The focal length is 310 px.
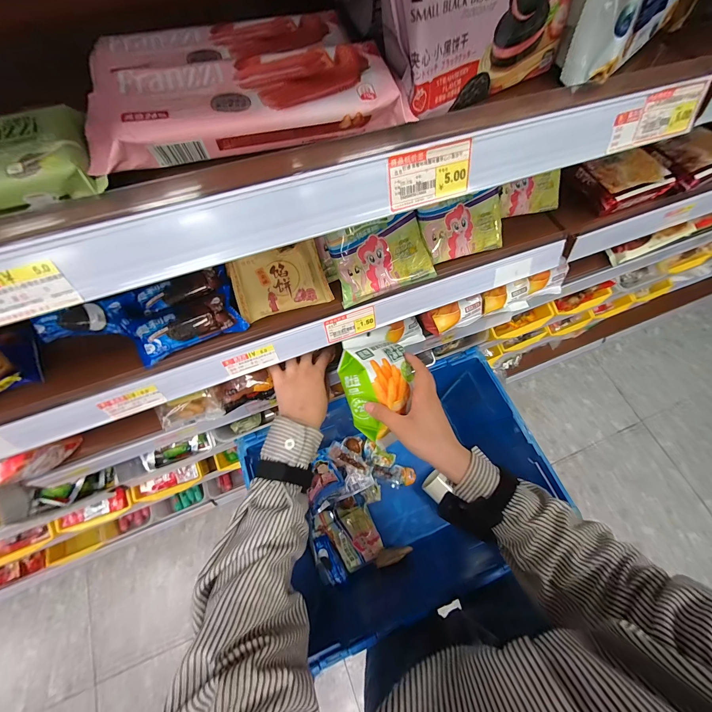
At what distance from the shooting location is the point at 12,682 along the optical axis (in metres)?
1.00

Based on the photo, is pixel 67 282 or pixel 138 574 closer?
pixel 67 282

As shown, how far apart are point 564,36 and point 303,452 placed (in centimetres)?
46.5

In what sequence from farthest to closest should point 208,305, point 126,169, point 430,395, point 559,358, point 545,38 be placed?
1. point 559,358
2. point 430,395
3. point 208,305
4. point 545,38
5. point 126,169

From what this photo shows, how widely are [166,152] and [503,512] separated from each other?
45.9 cm

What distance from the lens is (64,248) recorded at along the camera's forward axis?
192mm

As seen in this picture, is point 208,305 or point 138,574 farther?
point 138,574

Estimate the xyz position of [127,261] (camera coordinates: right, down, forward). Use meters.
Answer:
(-0.165, -0.068, 0.222)

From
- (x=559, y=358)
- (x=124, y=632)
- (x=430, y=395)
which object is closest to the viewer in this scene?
(x=430, y=395)

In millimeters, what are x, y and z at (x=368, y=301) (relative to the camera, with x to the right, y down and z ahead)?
(16, -72, 409)

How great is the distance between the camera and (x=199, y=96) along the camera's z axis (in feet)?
0.63

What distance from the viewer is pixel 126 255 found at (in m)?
0.22

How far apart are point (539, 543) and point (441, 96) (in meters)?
0.44

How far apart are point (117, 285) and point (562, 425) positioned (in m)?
1.67

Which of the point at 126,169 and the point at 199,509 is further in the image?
the point at 199,509

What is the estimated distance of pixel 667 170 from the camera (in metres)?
0.47

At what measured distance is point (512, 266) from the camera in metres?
0.46

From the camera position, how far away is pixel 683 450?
136.5cm

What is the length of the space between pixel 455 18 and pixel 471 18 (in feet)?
0.05

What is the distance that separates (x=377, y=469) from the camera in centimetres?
86.3

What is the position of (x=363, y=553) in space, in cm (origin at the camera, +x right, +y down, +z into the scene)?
(1.8, 48.7, 76.2)

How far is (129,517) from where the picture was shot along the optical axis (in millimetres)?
1027

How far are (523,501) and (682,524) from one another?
4.932 ft
